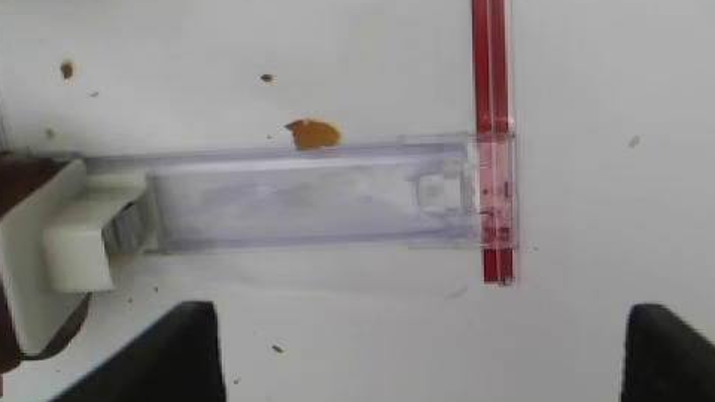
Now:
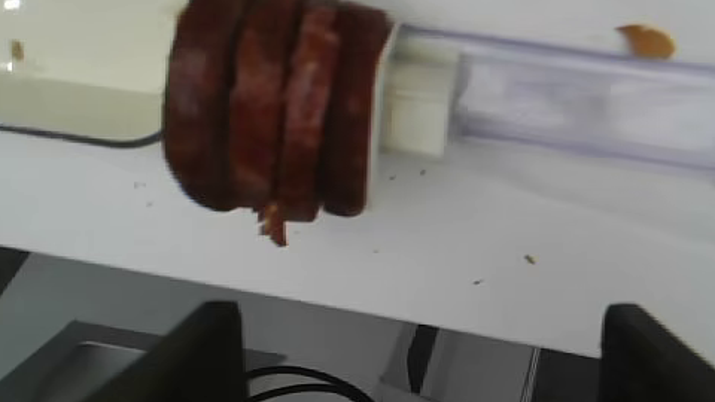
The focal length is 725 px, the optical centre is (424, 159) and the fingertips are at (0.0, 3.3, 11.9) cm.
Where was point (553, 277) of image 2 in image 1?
[304, 362]
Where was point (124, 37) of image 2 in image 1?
out of view
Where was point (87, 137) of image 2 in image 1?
out of view
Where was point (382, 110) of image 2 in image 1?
[20, 260]
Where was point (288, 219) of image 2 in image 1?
out of view
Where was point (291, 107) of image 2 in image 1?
out of view
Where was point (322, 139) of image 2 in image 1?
out of view
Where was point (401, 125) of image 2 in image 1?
[63, 265]
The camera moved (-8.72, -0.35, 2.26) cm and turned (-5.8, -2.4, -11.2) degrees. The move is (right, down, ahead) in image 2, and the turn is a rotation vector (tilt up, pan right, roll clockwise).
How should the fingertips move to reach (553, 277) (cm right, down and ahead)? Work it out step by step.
Match in image 1: (304, 362)
Lens distortion: small
Corrected for the turn = (304, 362) rotated by (5.8, 2.4, 11.2) degrees = (308, 261)
Shift in x = 308 − 553 = -245 px
Pixels from centre = 308 − 424 = -116 px
Depth = (focal length × move right − pixels from centre × move ahead) ÷ shift = (725 × (-8.72) − (-116) × 2.26) ÷ (-245) = (-6322 − (-262.16)) ÷ (-245) = -6059.84 ÷ (-245) = 24.7 cm
Right of the camera = (x − centre x) × depth ÷ focal length = (553 − 424) × 24.7 ÷ 725 = 4.4 cm
Down from the camera = (y − centre y) × depth ÷ focal length = (277 − 159) × 24.7 ÷ 725 = 4.0 cm
Offset = (right, down, depth) − fingertips = (4.4, 4.0, 24.7) − (0.0, 3.3, 11.9) = (4.4, 0.7, 12.8) cm
Is that point where the fingertips would close? no
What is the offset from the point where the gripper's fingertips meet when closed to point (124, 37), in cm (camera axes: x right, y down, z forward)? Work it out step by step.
Match in image 1: out of view, so can't triangulate
Depth ≈ 23.4 cm
Right of the camera = (x − centre x) × depth ÷ focal length = (124 − 424) × 23.4 ÷ 725 = -9.7 cm
Down from the camera = (y − centre y) × depth ÷ focal length = (37 − 159) × 23.4 ÷ 725 = -3.9 cm
Offset = (right, down, depth) − fingertips = (-9.7, -3.9, 23.4) − (0.0, 3.3, 11.9) = (-9.7, -7.2, 11.5) cm
Is that point where the fingertips would close? no
